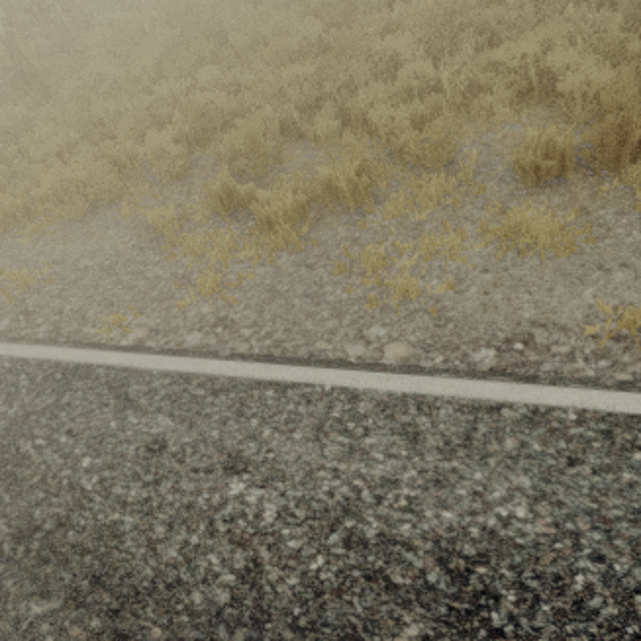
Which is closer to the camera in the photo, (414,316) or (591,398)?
(591,398)

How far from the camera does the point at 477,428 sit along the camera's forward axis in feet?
13.2

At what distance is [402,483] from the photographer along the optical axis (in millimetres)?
3806

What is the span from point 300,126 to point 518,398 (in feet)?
16.4

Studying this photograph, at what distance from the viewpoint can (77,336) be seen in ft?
18.7

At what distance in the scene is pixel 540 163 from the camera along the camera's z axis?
585 cm

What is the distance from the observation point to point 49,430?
4.63 m

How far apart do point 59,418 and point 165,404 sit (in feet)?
3.00

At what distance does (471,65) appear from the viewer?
7.84 meters

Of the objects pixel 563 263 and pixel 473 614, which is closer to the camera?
pixel 473 614

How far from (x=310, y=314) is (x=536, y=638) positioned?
9.67 ft

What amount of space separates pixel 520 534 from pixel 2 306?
217 inches

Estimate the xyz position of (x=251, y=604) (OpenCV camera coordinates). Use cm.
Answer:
(-39, 157, 335)

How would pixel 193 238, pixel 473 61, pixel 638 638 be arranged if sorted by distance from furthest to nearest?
1. pixel 473 61
2. pixel 193 238
3. pixel 638 638

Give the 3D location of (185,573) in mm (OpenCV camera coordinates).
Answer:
(-808, 1499, 3548)

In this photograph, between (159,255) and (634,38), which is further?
(634,38)

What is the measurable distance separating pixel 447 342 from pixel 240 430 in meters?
1.66

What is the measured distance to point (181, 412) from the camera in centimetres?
455

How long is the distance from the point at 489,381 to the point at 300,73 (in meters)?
5.50

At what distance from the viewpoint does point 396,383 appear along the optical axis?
443 cm

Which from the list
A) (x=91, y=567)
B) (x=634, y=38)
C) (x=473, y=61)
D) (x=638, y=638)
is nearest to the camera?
(x=638, y=638)

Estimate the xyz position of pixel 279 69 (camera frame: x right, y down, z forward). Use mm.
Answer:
(-644, -3457, 8948)

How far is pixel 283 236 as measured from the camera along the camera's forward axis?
609 cm
